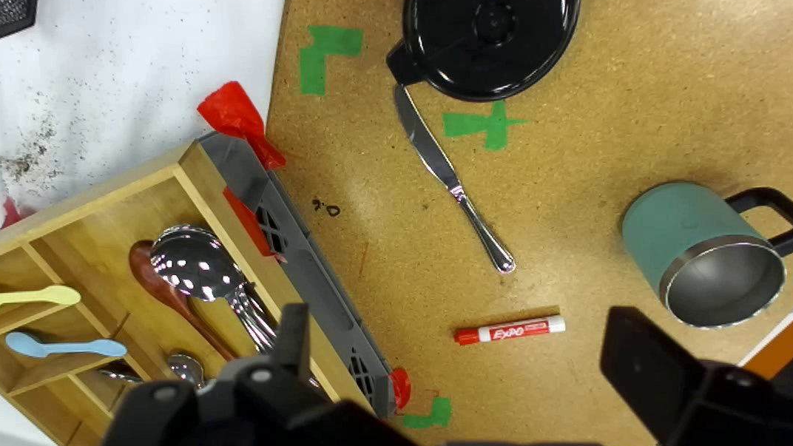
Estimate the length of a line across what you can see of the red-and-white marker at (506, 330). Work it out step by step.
Actual span ≈ 12.6 cm
Edge pixels: (454, 338), (564, 322)
Apparent span = √((564 - 454)² + (338 - 322)²) = 111 px
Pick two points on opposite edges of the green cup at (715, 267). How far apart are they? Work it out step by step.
Actual span ≈ 11.5 cm
Edge pixels: (711, 326), (720, 197)
Apparent span = √((720 - 711)² + (326 - 197)²) = 129 px
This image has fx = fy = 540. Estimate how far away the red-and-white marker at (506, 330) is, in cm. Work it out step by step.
Distance from the camera = focal length · actual span / apparent span = 540 · 12.6 / 111 = 61.3 cm
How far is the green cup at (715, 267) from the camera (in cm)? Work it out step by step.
Distance from the camera = focal length · actual span / apparent span = 540 · 11.5 / 129 = 48.1 cm
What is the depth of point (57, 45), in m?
0.502
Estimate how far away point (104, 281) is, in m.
0.490
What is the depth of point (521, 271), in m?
0.601
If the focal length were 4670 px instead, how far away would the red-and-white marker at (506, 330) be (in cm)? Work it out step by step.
Distance from the camera = focal length · actual span / apparent span = 4670 · 12.6 / 111 = 530.1 cm
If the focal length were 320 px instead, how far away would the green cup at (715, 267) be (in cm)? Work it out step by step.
Distance from the camera = focal length · actual span / apparent span = 320 · 11.5 / 129 = 28.5 cm
